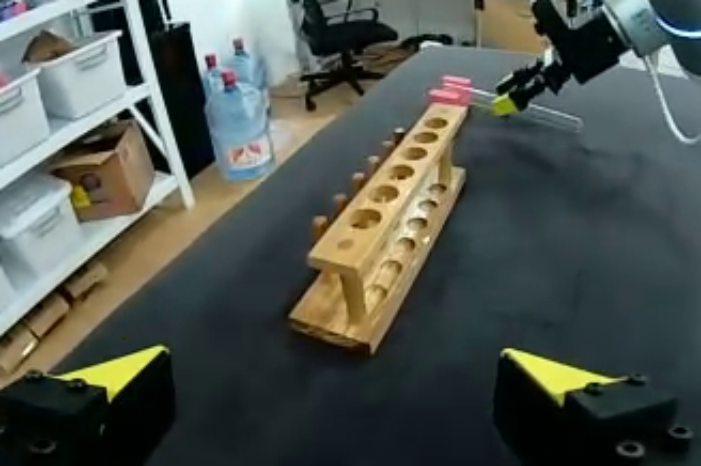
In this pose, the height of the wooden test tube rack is 85 millimetres.
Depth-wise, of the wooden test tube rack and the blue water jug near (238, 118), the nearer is the wooden test tube rack.
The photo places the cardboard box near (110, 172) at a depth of 1488 millimetres.
